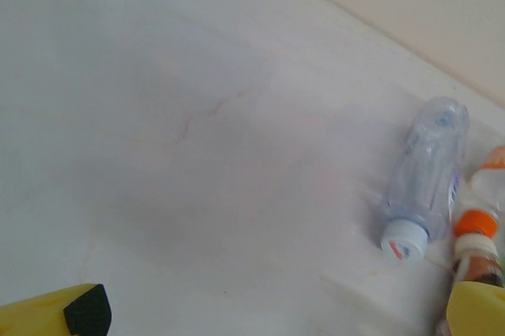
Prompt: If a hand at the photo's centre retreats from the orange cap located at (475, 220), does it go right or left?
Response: left

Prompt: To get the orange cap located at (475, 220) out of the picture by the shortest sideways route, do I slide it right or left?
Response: right

